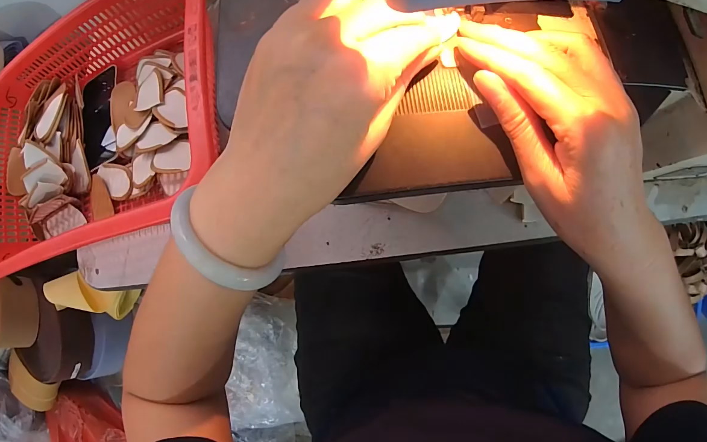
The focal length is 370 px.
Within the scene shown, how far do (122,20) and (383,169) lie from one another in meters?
0.42

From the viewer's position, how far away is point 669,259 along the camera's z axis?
173 mm

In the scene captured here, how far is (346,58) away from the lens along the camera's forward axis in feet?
0.42

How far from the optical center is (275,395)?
779 millimetres

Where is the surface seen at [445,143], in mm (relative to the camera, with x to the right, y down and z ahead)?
(49, -42, 193)

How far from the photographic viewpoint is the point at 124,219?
273 millimetres

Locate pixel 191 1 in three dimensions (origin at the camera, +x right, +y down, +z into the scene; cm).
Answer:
(-15.4, -21.0, 28.4)

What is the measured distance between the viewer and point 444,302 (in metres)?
1.08

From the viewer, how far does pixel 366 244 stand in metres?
0.38

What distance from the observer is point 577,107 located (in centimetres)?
14.1

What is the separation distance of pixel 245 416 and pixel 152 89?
0.74 metres

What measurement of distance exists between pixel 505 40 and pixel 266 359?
2.507 ft

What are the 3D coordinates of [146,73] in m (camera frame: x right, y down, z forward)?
(-0.263, -0.190, 0.394)

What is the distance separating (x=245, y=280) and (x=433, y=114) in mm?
132

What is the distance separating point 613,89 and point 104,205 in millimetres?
517

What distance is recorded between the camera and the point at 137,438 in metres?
0.20

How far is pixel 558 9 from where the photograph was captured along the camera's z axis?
0.632 ft
